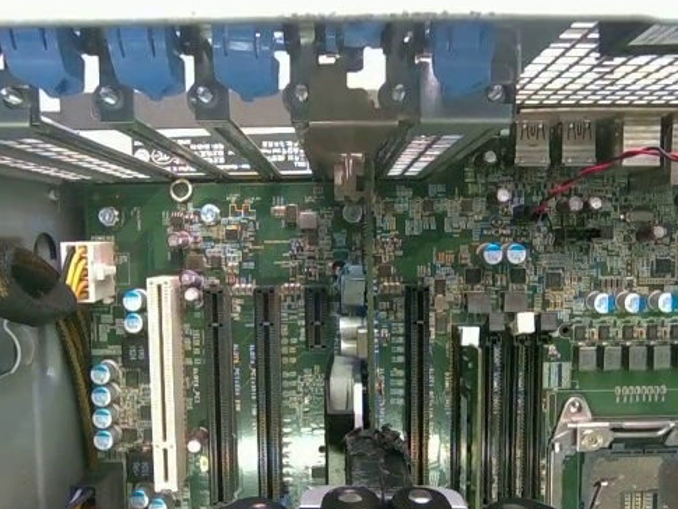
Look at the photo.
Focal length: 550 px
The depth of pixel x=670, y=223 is 22.6 cm.
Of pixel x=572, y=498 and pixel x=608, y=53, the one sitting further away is pixel x=572, y=498.
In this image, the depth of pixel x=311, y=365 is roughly 22.7 cm.
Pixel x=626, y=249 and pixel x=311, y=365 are 14.0 cm apart.
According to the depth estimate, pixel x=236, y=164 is 19.8 cm from the camera.
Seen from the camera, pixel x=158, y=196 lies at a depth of 22.6 cm.
